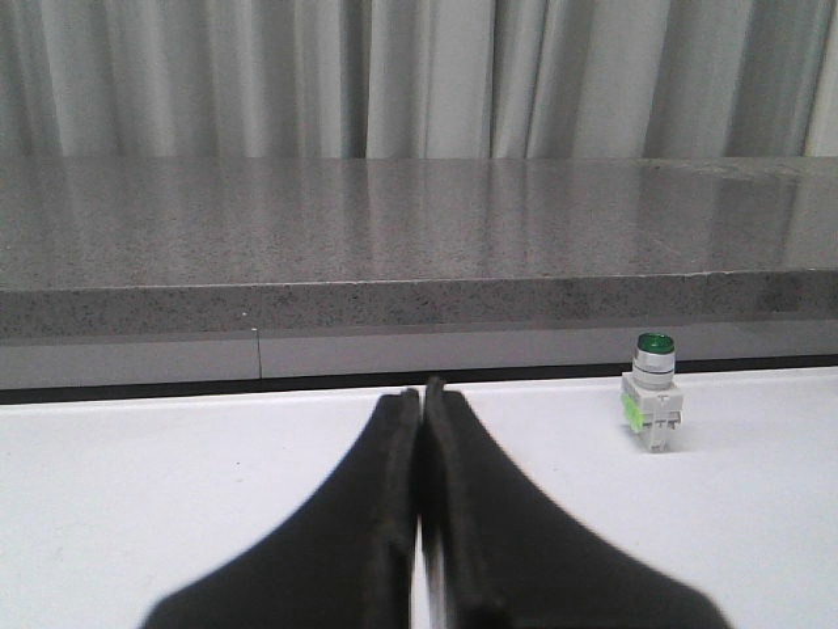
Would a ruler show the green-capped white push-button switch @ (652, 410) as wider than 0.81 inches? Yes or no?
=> yes
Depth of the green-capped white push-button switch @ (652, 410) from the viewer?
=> 44.6 centimetres
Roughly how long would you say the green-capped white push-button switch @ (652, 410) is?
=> 8.4 centimetres
